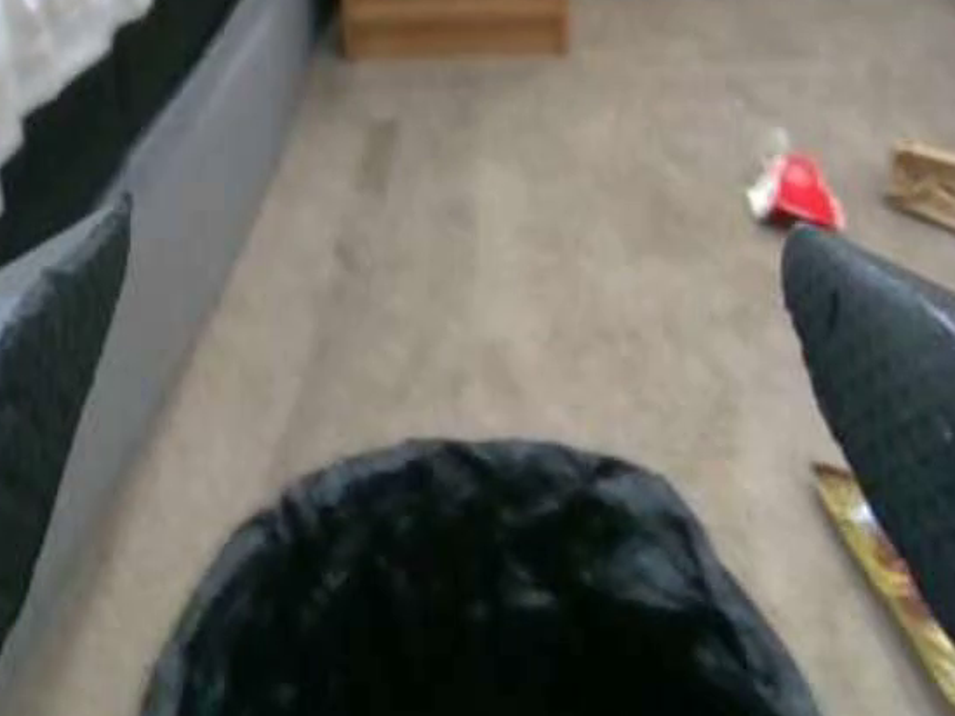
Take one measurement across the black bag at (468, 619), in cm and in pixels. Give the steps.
Physical size ≈ 23.4 cm
Opposite edges: (183, 617), (764, 623)
Size in the image = √((764 - 183)² + (623 - 617)²) = 581 px
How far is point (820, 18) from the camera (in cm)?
149.3
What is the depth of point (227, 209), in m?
1.044
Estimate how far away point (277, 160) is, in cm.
124.3
